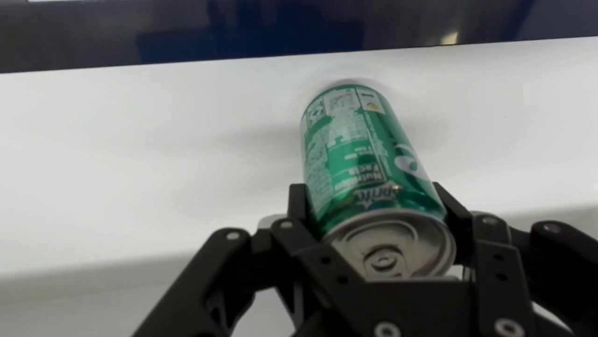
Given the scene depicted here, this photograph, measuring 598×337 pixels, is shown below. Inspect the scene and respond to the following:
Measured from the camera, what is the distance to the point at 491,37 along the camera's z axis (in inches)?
8.01

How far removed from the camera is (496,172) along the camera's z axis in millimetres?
317

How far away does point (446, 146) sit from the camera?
277 millimetres

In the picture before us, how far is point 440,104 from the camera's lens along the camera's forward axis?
0.239 metres

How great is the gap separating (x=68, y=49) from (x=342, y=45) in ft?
0.469

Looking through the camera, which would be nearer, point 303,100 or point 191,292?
point 191,292

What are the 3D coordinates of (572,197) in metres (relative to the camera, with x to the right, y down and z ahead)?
(0.296, 0.036, 0.373)

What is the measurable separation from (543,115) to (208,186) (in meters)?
0.268

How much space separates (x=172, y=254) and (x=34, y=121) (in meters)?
0.199

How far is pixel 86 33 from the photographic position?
16.9 centimetres

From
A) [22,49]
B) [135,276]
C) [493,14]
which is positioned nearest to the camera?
[22,49]

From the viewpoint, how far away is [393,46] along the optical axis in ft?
0.651

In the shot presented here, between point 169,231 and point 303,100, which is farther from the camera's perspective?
point 169,231

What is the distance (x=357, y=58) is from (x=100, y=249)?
302 millimetres

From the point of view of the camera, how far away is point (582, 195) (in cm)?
37.4

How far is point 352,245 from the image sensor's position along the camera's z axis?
0.430 ft

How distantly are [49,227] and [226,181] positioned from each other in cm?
16.1

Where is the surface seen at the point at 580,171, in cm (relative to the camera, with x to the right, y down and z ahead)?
(27.3, 0.6, 33.4)

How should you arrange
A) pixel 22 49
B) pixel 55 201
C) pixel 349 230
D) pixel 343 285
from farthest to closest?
pixel 55 201
pixel 22 49
pixel 349 230
pixel 343 285

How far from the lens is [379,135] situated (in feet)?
0.518

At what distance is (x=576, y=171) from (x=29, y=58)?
1.444 ft

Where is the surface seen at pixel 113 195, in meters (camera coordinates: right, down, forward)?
(-0.148, 0.024, 0.267)

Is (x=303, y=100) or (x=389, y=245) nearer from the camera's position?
(x=389, y=245)
